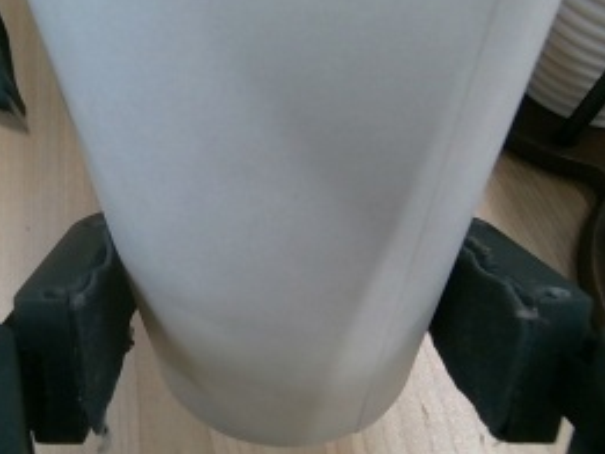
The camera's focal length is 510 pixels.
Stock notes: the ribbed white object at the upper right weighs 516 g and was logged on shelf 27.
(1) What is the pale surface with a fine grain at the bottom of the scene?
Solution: A wooden tabletop
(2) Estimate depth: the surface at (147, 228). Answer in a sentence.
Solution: In this image, the depth of the surface at (147, 228) is roughly 61 mm.
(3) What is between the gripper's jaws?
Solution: A white paper cup
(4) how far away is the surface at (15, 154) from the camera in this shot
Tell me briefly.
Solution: The surface at (15, 154) sits 213 mm from the camera.
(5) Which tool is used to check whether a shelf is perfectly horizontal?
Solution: A spirit level
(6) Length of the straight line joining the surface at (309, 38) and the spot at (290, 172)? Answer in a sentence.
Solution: From the surface at (309, 38) to the spot at (290, 172) it is 14 mm.
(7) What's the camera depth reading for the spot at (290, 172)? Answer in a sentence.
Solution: The camera sees the spot at (290, 172) at a depth of 51 mm.
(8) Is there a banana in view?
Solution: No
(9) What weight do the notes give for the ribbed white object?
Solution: The notes give its weight as 516 g.
